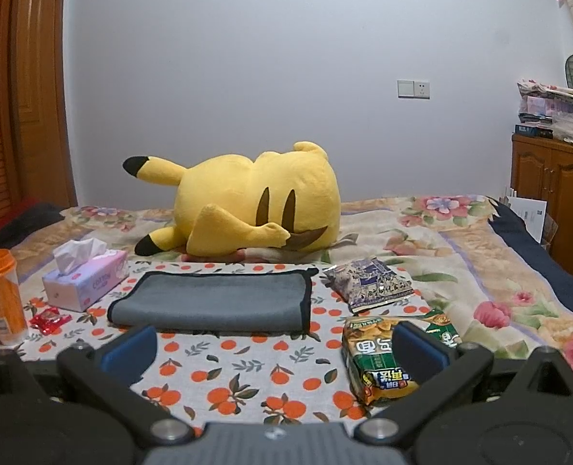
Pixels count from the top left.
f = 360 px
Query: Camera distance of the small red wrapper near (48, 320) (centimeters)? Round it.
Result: 48
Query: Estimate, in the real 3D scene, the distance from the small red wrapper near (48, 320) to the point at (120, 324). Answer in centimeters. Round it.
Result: 13
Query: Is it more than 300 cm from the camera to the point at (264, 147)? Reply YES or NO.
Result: NO
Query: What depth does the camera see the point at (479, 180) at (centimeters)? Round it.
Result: 178
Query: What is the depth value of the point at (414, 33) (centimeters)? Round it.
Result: 159
